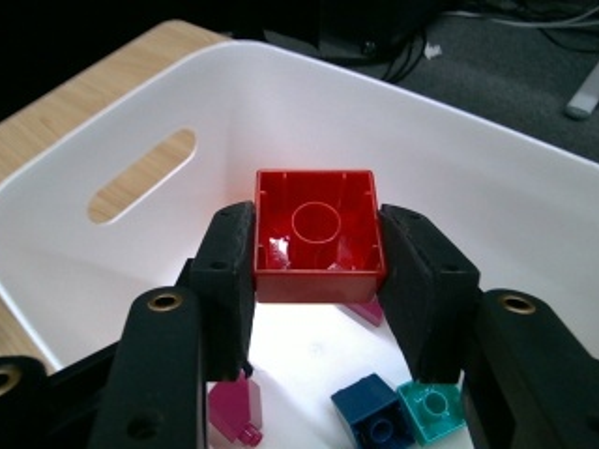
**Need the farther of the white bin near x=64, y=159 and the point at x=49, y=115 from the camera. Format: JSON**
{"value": "point at x=49, y=115"}

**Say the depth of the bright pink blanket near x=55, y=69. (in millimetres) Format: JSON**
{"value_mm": null}

